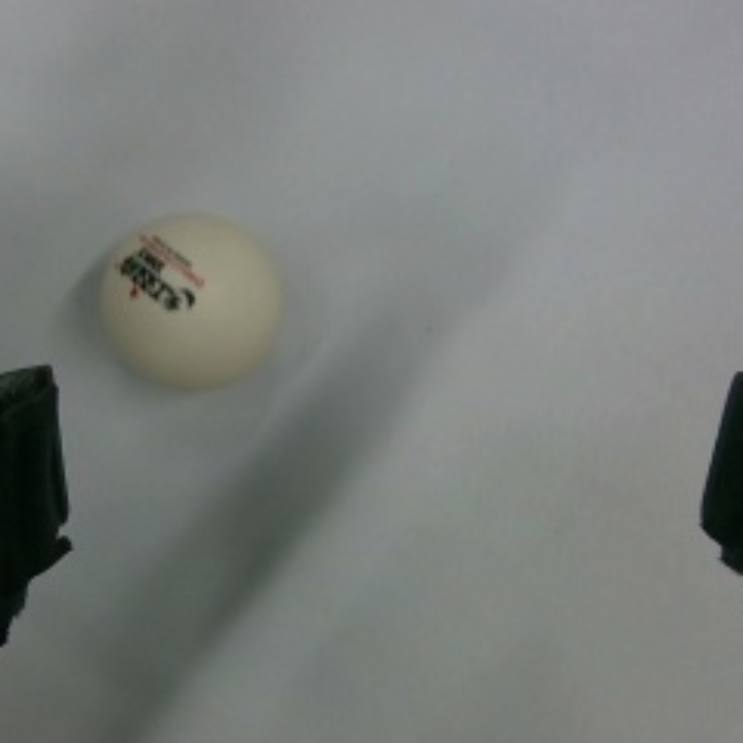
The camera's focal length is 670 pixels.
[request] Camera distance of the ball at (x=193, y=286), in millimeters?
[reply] 135
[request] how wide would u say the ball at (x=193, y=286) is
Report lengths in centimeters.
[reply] 3.7
